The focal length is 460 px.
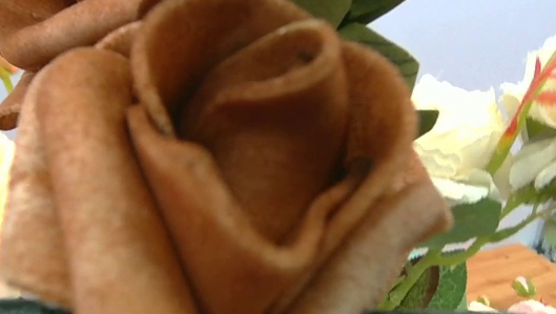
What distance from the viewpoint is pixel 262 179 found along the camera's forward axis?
6.5 cm

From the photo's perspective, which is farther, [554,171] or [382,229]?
[554,171]

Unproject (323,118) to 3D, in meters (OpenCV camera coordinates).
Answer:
(0.006, -0.006, 0.067)

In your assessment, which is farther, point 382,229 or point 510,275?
point 510,275

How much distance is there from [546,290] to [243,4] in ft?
3.04

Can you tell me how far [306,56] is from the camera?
67 mm

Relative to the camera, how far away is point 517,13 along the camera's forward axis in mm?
758

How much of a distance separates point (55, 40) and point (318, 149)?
63mm

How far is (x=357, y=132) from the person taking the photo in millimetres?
70

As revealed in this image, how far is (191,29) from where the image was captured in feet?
0.22

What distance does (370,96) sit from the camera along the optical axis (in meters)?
0.07

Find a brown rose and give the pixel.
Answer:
[231, 180]

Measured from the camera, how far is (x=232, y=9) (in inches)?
2.72

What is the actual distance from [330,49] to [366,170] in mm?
18

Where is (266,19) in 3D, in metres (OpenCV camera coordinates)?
(-0.002, -0.021, 0.071)

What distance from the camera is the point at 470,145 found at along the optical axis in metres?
0.17

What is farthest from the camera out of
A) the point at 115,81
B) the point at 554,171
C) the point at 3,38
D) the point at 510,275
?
the point at 510,275
